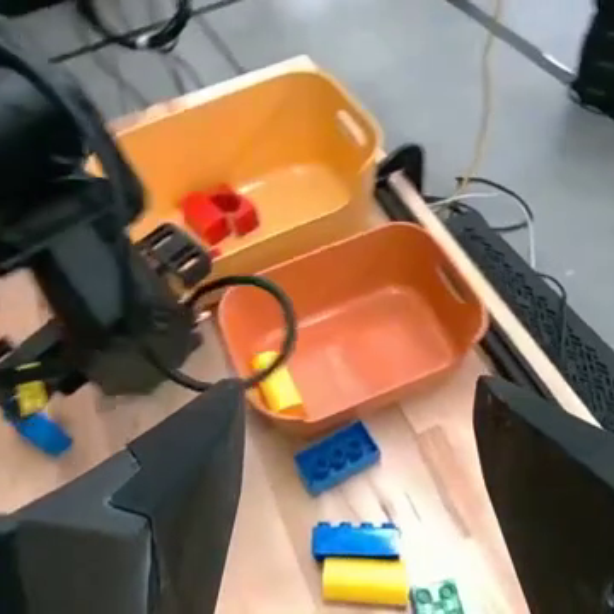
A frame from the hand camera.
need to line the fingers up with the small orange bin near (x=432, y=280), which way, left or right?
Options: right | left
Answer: right
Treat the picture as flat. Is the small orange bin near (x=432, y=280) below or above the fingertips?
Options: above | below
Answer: above
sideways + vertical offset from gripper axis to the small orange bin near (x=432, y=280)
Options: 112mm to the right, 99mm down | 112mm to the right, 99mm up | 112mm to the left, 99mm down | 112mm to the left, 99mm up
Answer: 112mm to the right, 99mm down
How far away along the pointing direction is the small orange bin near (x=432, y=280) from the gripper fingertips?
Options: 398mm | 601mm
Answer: 398mm
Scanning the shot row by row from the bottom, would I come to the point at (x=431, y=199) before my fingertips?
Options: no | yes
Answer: no
